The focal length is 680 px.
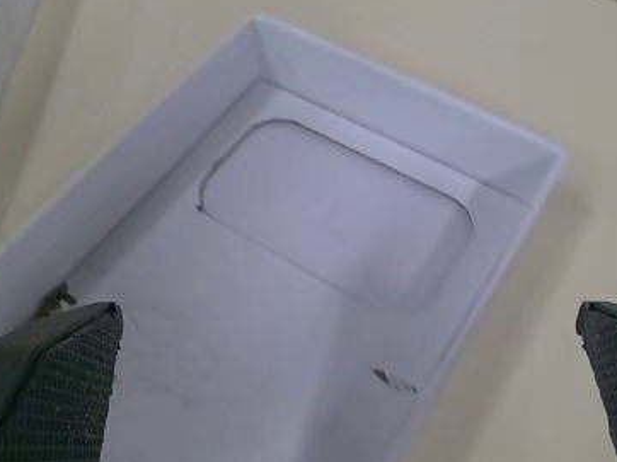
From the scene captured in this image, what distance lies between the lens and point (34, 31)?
276 mm

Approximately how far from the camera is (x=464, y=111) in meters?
0.22

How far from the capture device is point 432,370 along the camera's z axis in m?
0.20

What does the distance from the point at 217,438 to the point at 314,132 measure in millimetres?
117

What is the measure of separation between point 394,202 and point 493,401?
0.251 ft

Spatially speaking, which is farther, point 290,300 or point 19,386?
point 290,300

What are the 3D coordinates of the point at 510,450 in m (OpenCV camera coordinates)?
(0.055, 0.060, 0.180)

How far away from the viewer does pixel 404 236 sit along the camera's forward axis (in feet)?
0.74

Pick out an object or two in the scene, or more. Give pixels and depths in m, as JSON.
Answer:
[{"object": "lid", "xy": [302, 314], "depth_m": 0.208}]

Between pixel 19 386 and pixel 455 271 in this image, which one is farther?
pixel 455 271

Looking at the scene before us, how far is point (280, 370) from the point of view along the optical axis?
0.20 m

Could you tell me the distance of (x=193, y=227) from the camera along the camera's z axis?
0.22 m

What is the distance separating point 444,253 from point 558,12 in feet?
0.42

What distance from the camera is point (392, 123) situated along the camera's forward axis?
23.9 centimetres

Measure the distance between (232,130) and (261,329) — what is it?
0.269ft

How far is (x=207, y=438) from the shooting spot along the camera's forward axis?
185 millimetres

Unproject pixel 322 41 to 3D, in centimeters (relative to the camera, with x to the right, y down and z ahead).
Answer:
(0.5, -6.3, 22.9)

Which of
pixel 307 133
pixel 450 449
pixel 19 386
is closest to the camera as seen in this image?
pixel 19 386
